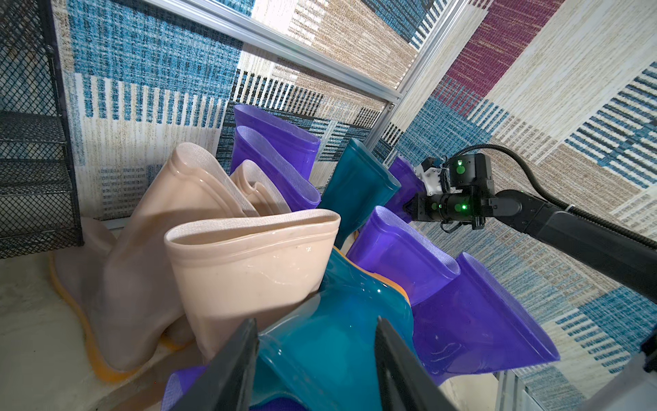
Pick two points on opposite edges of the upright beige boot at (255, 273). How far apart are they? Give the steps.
Actual span: about 15.4 cm
Edge pixels: (181, 296), (331, 250)
Span in the image = sqrt((331 - 181)^2 + (296 - 250)^2) = 157 px
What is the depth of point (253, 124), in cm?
37.4
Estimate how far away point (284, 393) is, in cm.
15.0
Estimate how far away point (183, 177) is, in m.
0.254
